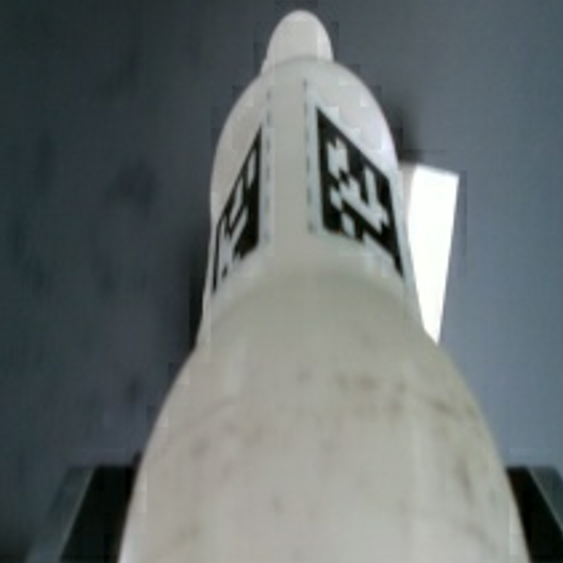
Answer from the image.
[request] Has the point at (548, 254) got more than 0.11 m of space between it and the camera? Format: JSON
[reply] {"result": true}
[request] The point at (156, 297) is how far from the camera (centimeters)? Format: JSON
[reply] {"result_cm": 20.8}
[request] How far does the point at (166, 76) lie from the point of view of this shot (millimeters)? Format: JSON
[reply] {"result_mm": 199}
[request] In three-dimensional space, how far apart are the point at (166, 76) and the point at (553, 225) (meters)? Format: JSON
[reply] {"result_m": 0.212}
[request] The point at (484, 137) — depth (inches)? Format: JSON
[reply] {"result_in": 8.8}
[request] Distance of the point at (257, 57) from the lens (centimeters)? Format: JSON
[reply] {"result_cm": 20.4}
